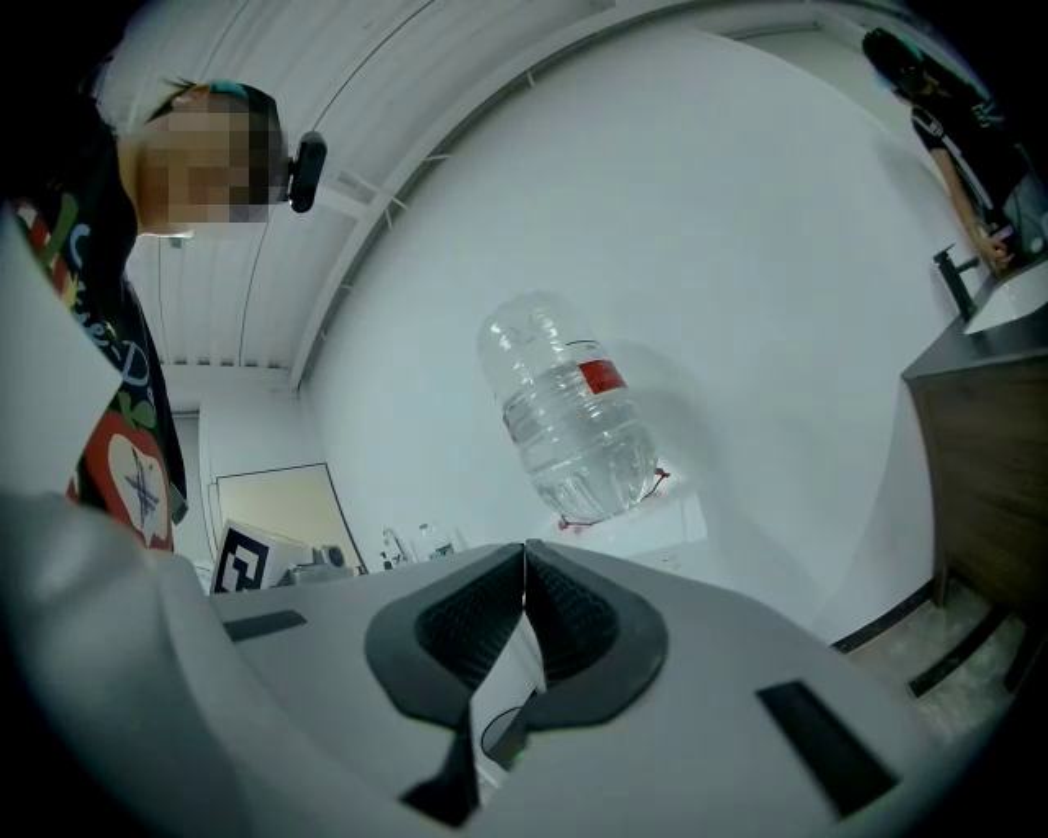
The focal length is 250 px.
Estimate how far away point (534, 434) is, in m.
0.403
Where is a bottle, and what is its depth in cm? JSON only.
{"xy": [580, 437], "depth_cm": 36.8}
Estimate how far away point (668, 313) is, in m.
0.536
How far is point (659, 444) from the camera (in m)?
0.564
